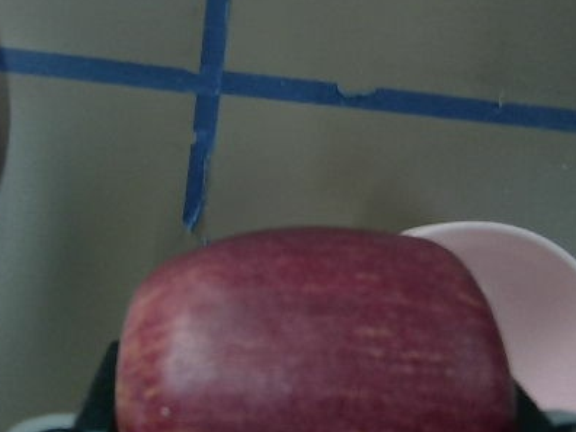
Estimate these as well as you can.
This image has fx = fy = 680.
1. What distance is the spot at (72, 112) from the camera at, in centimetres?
It's roughly 27.5cm from the lens.
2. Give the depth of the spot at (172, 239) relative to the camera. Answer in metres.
Around 0.290m.
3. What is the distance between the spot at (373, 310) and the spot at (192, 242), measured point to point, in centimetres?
Around 18.4cm.
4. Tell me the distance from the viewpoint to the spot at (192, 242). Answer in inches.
11.5in.
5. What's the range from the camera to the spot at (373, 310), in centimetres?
Somewhere near 11.6cm.
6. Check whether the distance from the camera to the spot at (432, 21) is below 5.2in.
nope
